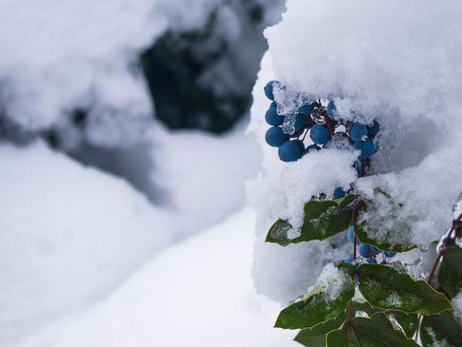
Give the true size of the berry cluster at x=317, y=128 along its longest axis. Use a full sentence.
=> In real life, the berry cluster at x=317, y=128 is about 5.8 cm long.
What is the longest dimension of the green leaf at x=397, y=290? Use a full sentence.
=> Taking its longest dimension, the green leaf at x=397, y=290 measures about 5.9 cm.
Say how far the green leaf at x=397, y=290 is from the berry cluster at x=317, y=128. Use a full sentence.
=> The distance of the green leaf at x=397, y=290 from the berry cluster at x=317, y=128 is about 9.1 cm.
